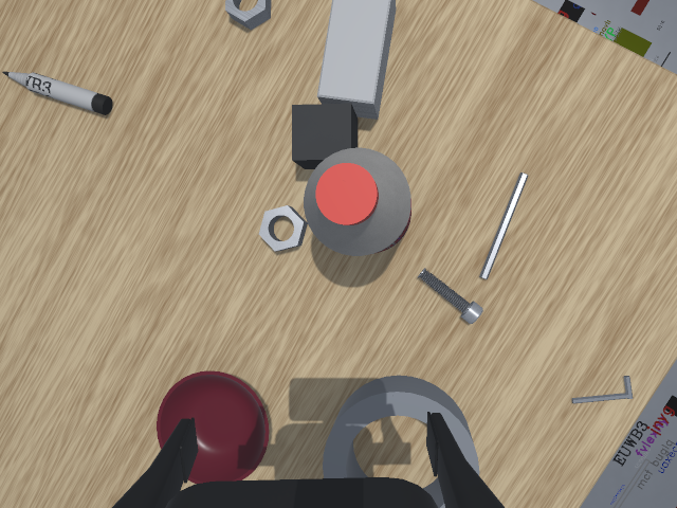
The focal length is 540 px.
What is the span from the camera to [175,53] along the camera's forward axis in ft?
1.466

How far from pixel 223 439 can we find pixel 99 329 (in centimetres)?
14.1

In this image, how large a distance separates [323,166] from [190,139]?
185 millimetres

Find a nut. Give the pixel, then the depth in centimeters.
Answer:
[271,221], 42.5 centimeters

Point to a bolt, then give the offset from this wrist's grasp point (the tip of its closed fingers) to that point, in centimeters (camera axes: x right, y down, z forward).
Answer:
[453, 297], offset (9.6, -2.8, 22.2)

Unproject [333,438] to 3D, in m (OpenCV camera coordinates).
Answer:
(-0.004, 0.132, 0.386)

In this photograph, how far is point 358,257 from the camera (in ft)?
1.410

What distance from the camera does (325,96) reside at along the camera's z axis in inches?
15.00

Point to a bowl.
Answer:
(218,424)

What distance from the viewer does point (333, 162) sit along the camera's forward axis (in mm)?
301

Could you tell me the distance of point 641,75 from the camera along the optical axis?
1.310 feet

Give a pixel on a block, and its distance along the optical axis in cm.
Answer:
[322,131], 38.3 cm

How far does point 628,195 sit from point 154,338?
1.281 feet

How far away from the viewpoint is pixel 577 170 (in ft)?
1.334

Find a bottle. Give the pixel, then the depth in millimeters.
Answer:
(358, 201), 261 millimeters

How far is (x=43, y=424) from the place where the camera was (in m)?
0.469

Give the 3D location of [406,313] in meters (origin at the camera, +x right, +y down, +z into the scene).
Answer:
(0.054, 0.047, 0.425)

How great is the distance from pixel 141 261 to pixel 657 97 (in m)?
0.422

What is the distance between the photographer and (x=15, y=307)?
47.0cm
